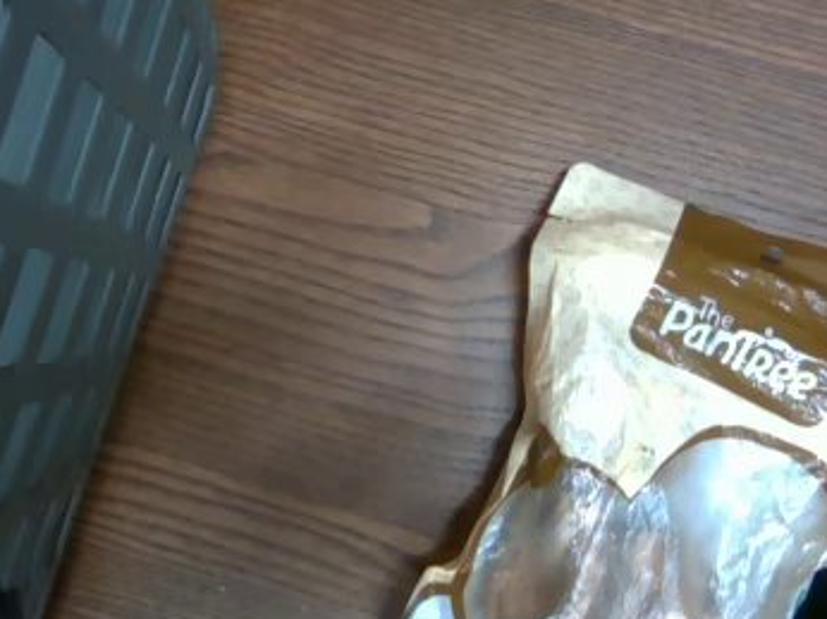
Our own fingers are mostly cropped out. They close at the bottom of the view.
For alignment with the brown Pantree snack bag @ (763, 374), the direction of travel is right.
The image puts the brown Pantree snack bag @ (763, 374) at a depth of 261 millimeters.
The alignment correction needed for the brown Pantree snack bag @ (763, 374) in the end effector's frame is 130 millimeters right and 54 millimeters down.
